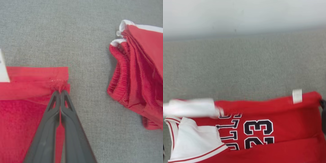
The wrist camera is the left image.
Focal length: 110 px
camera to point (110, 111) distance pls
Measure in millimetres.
Approx. 163 mm.
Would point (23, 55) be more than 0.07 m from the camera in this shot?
Yes.
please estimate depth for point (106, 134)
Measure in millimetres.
Approx. 153 mm.
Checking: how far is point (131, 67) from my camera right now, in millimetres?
Approx. 148 mm.
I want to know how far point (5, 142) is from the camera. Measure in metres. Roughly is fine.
Approx. 0.12 m.
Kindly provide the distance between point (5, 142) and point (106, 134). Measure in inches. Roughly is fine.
Approx. 5 in.
